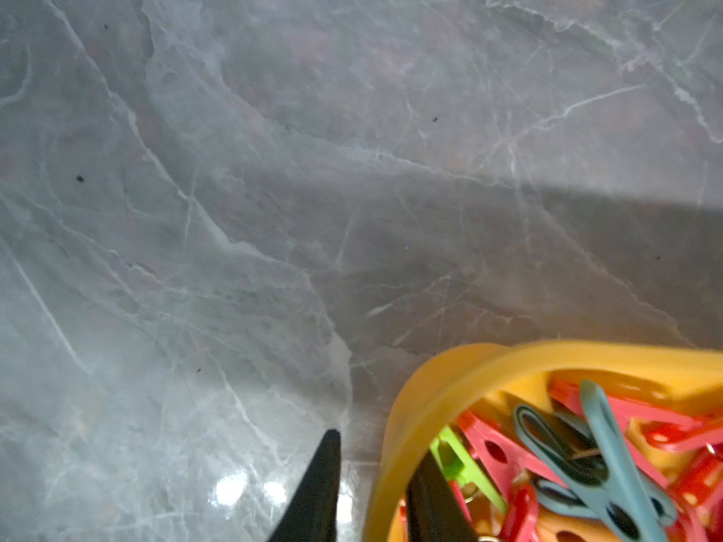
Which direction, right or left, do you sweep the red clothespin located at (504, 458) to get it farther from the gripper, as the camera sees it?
right
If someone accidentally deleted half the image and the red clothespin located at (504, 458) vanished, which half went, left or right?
right
